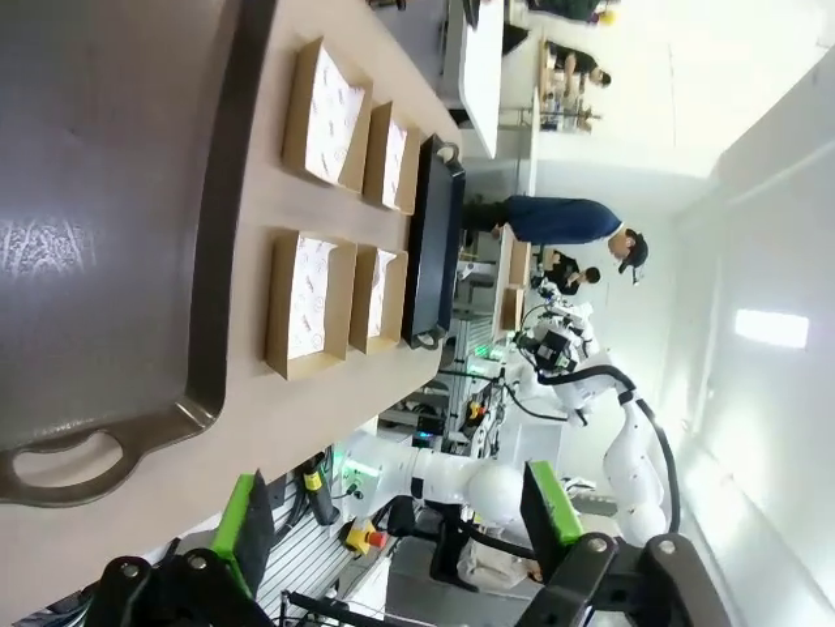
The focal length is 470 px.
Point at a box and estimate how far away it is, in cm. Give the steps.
Position in the image: (291, 369)
Opposite edges: (304, 376), (316, 233)
Apparent size = √((316 - 304)² + (376 - 233)²) = 144 px
Physical size ≈ 15.6 cm
Depth = focal length × physical size / apparent size = 470 × 15.6 / 144 = 50.9 cm
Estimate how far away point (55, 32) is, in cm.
17.7
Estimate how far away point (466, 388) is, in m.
2.734
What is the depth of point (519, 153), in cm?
414.5
